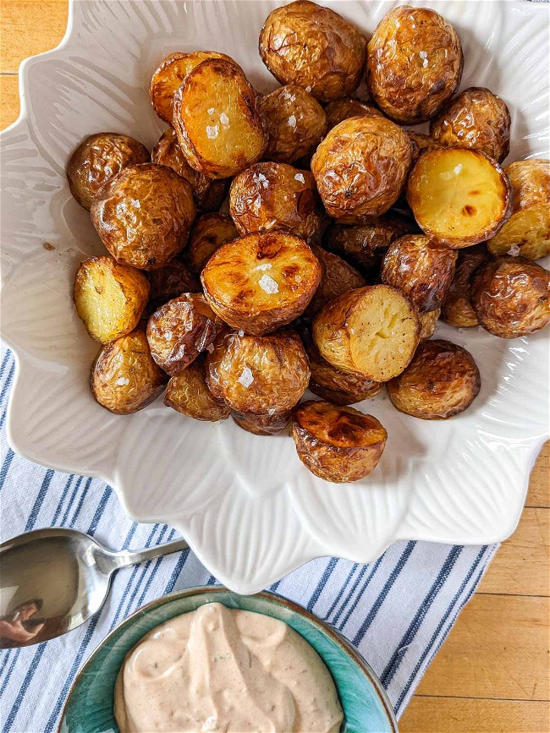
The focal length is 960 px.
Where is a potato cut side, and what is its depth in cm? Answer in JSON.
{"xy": [261, 281], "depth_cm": 33.3}
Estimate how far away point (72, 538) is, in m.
0.414
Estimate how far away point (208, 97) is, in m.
0.340
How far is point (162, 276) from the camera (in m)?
0.367
